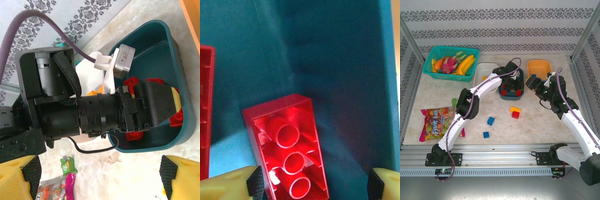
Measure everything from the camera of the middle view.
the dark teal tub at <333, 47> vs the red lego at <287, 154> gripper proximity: red lego
